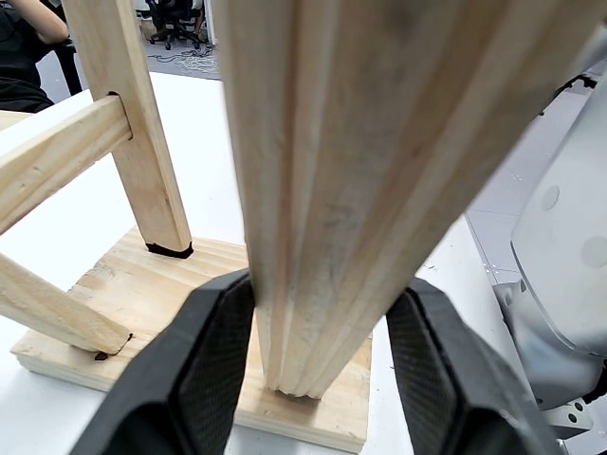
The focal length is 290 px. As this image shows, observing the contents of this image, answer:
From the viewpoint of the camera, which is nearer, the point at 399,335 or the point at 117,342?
the point at 399,335

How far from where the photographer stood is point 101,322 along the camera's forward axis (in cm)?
16.9

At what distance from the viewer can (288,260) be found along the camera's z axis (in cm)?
6.8

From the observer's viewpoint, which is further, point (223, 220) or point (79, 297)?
point (223, 220)

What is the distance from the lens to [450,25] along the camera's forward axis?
35 millimetres

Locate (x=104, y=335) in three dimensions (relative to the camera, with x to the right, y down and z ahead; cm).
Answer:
(-12.6, 5.1, 17.4)

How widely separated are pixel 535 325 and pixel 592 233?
105 millimetres

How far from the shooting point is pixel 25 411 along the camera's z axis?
0.178 metres

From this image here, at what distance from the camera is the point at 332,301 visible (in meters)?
0.077

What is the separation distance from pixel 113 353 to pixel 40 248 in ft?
0.565

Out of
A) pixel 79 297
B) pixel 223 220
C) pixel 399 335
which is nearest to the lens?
pixel 399 335

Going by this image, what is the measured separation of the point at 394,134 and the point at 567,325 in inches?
9.31

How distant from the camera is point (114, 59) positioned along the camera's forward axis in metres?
0.152

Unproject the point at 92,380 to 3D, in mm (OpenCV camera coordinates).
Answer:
(-142, 84, 185)

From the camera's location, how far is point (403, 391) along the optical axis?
75mm

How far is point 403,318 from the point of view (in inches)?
2.94

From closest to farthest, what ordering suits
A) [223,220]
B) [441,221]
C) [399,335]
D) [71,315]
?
[441,221] < [399,335] < [71,315] < [223,220]

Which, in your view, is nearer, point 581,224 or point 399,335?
point 399,335

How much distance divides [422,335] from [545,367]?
27.2 cm

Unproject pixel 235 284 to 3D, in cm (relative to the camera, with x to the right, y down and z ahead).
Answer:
(-2.1, 1.0, 7.9)

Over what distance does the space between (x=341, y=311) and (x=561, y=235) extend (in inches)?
8.46

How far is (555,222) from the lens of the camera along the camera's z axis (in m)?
0.215

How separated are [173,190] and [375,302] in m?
0.193
